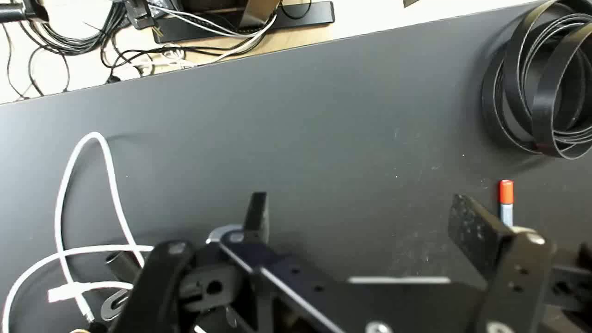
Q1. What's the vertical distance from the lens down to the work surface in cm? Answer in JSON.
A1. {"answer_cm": 46}

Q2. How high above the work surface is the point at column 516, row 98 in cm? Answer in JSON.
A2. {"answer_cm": 5}

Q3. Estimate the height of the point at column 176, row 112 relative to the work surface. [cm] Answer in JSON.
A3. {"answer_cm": 0}

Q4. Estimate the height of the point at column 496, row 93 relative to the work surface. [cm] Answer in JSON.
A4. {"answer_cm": 3}

